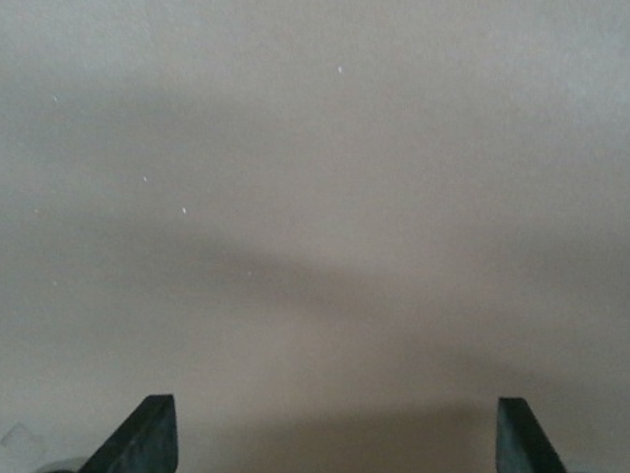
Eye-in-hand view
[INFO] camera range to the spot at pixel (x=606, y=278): 280 millimetres.
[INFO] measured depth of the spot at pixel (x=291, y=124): 279 millimetres.
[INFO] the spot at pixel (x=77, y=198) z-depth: 300 millimetres.
